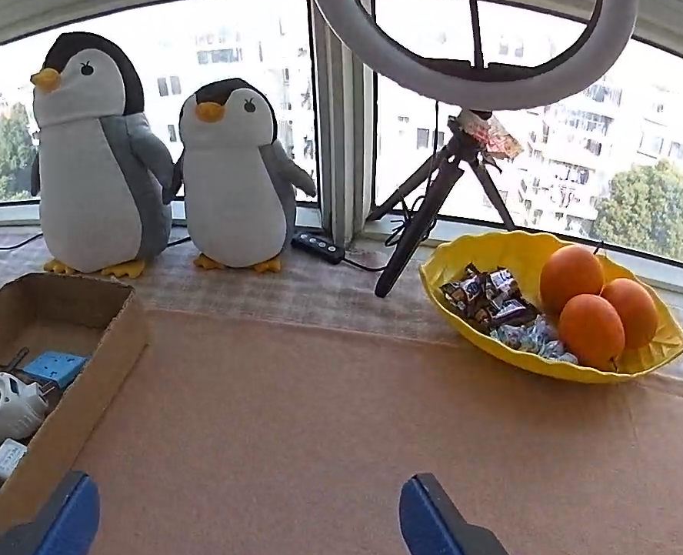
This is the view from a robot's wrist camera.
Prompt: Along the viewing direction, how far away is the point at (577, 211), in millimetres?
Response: 591 mm

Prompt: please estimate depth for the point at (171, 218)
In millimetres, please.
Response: 618 mm

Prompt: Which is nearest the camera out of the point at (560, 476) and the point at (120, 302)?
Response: the point at (560, 476)

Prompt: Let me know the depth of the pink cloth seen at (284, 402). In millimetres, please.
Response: 386 mm

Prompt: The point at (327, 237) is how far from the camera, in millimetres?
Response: 594 mm

